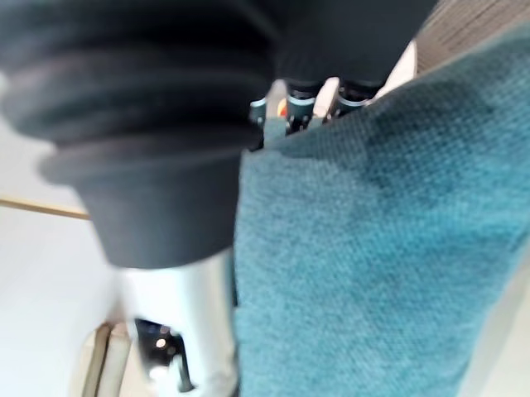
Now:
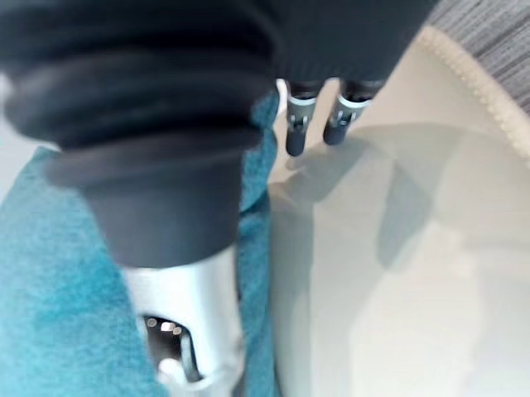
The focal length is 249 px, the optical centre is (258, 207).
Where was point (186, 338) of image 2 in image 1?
moved
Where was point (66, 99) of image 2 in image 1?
on the gripper
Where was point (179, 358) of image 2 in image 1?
moved
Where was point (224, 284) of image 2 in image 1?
on the gripper
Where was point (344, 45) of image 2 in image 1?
on the gripper
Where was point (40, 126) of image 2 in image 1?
on the gripper
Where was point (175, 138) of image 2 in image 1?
on the gripper
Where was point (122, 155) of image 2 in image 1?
on the gripper
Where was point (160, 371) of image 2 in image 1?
on the gripper
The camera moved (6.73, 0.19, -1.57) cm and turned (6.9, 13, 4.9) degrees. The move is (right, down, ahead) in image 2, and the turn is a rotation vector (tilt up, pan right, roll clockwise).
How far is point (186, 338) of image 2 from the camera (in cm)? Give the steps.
Same point in image 1: it moved, so can't triangulate
Estimated depth ≈ 6.7 cm
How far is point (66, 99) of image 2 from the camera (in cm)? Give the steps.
Same point in image 1: it moves with the camera, so can't triangulate
Estimated depth ≈ 4.5 cm
